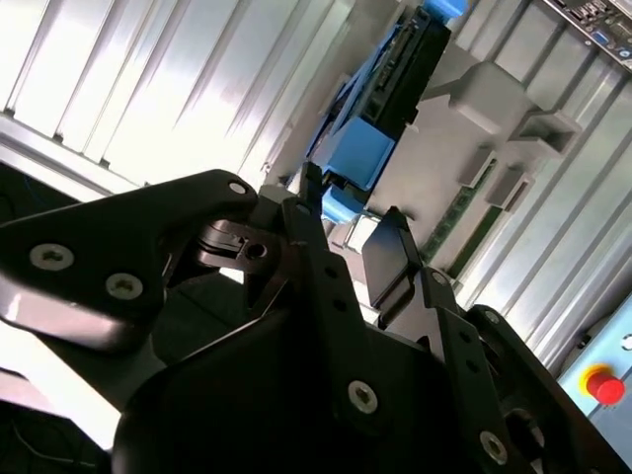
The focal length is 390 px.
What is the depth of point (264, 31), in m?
0.32
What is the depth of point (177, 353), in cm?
121.4
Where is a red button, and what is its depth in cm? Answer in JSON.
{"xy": [604, 385], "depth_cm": 37.1}
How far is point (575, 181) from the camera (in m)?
0.37
